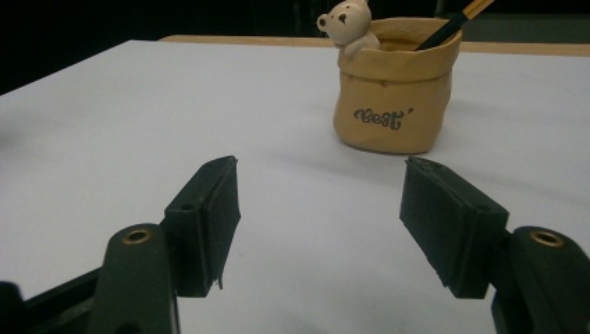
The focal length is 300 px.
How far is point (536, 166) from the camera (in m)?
0.194
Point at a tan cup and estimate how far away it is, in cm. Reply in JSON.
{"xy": [394, 96], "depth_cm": 19.0}
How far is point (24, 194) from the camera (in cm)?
25.7
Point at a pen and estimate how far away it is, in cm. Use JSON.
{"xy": [454, 24], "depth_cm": 18.3}
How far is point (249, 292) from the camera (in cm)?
15.7
